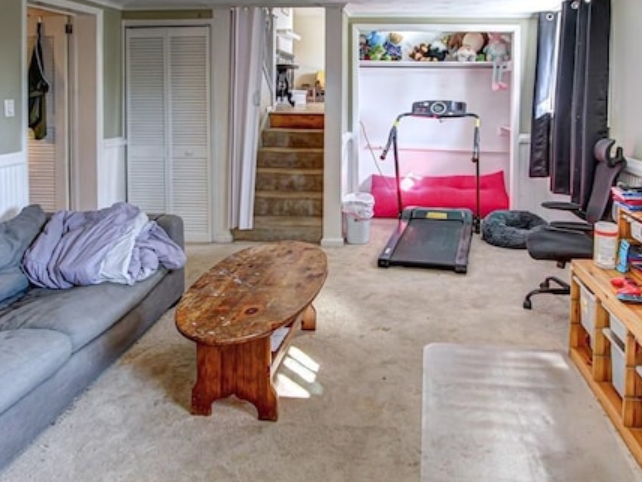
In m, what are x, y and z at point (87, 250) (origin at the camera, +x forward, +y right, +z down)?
(3.67, -1.21, 0.05)

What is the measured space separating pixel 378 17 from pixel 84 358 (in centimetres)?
493

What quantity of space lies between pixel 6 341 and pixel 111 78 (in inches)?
156

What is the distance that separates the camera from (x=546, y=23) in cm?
646

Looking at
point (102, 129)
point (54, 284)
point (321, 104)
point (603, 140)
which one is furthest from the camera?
point (321, 104)

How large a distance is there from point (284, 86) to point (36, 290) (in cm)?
589

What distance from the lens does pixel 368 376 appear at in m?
3.44

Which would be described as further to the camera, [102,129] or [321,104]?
[321,104]

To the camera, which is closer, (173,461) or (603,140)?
(173,461)

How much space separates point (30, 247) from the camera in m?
3.77

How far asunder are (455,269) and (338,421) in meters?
2.64

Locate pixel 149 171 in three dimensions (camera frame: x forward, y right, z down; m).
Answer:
(6.56, -1.59, -0.64)

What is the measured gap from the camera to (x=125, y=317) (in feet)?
11.8

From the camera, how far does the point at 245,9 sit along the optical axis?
6134 mm

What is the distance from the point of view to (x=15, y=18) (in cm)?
459

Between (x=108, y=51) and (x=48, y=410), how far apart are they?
4.07 m

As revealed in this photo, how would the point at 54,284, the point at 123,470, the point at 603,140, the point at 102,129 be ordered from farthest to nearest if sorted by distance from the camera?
the point at 102,129, the point at 603,140, the point at 54,284, the point at 123,470

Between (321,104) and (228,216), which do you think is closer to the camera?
(228,216)

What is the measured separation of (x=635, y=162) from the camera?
15.0 feet

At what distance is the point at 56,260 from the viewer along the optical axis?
3622 mm

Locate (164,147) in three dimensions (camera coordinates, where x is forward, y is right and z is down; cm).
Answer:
(651, -144, -85)

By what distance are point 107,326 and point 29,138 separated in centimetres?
328

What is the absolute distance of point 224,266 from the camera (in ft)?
12.5
